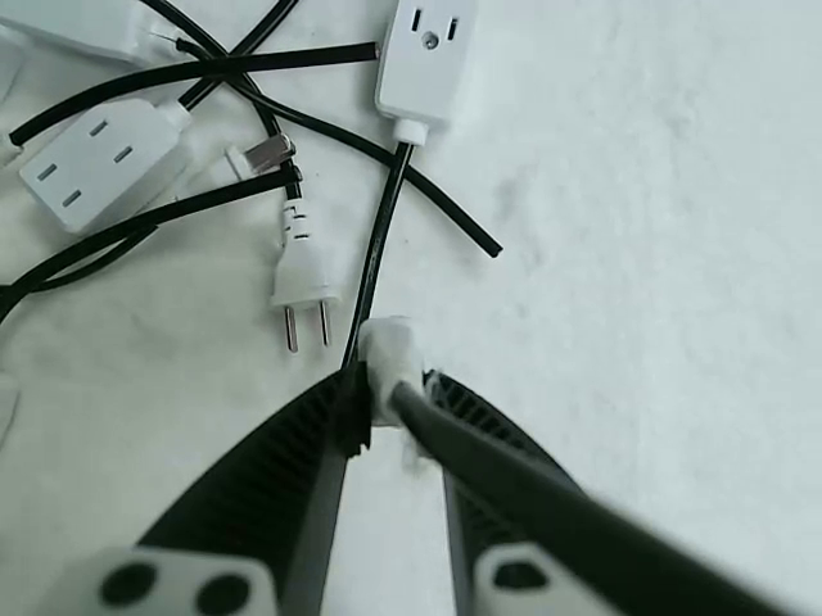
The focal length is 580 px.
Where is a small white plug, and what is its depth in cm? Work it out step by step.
Location: (303, 288)
Opposite edges: (275, 285), (325, 267)
Apparent size = √((325 − 275)² + (285 − 267)²) = 53 px
True size ≈ 1.8 cm
Distance from the camera = focal length × true size / apparent size = 580 × 1.8 / 53 = 19.7 cm
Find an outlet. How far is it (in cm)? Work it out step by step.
Location: (118, 157)
Opposite edges: (52, 213), (178, 105)
Apparent size = √((178 − 52)² + (213 − 105)²) = 166 px
True size ≈ 5.5 cm
Distance from the camera = focal length × true size / apparent size = 580 × 5.5 / 166 = 19.2 cm
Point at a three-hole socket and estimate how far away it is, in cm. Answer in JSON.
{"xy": [432, 41], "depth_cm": 18.9}
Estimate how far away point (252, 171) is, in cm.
20.3
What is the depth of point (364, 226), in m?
0.206
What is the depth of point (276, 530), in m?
0.087
